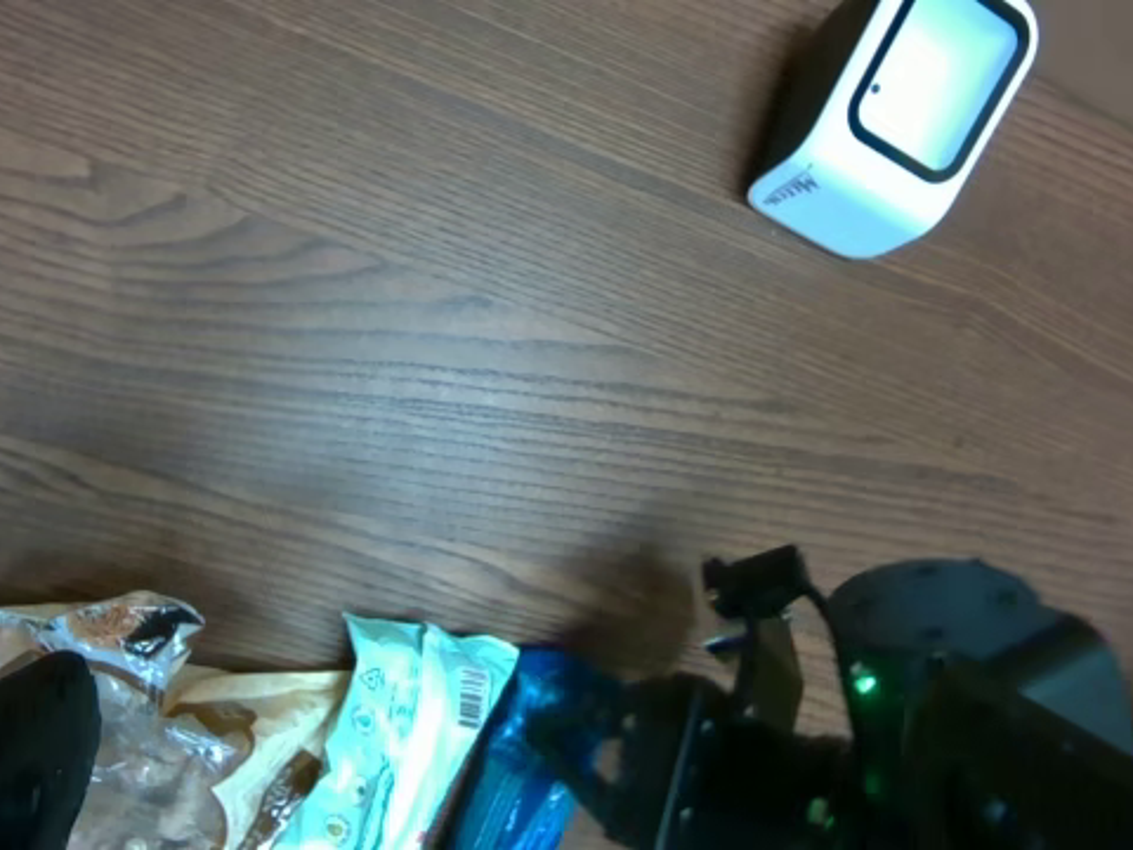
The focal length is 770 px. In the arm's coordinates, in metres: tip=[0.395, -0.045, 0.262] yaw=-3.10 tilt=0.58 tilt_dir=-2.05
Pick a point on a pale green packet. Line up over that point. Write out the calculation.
Pale green packet: pixel (428, 676)
Going straight down, the gripper lands at: (305, 518)
Offset right in the picture ≈ 0.047 m
Offset up in the picture ≈ -0.063 m
Picture right, in the arm's axes = (cos(yaw), sin(yaw)) = (cos(-3.10), sin(-3.10)) = (-0.999, -0.042)
Picture up, in the arm's axes = (-sin(yaw), cos(yaw)) = (0.042, -0.999)
Move = offset right × picture right + offset up × picture up = 0.047 × (-0.999, -0.042) + (-0.063) × (0.042, -0.999) = (-0.050, 0.061) m
Goal = tip + move = (0.395, -0.045) + (-0.050, 0.061) = (0.345, 0.016) m
Length of the move = √((-0.050)² + 0.061²) = 0.079 m
Already lined up (within 0.02 m)? 0.079 ≥ 0.02, so no
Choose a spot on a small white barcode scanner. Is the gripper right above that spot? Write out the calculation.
Small white barcode scanner: pixel (909, 69)
Going straight down, the gripper lands at: (305, 518)
Offset right in the picture ≈ 0.270 m
Offset up in the picture ≈ 0.217 m
Picture right, in the arm's axes = (cos(yaw), sin(yaw)) = (cos(-3.10), sin(-3.10)) = (-0.999, -0.042)
Picture up, in the arm's axes = (-sin(yaw), cos(yaw)) = (0.042, -0.999)
Move = offset right × picture right + offset up × picture up = 0.270 × (-0.999, -0.042) + 0.217 × (0.042, -0.999) = (-0.261, -0.228) m
Goal = tip + move = (0.395, -0.045) + (-0.261, -0.228) = (0.134, -0.273) m
Length of the move = √((-0.261)² + (-0.228)²) = 0.347 m
Lined up (within 0.02 m)? 0.347 ≥ 0.02, so no
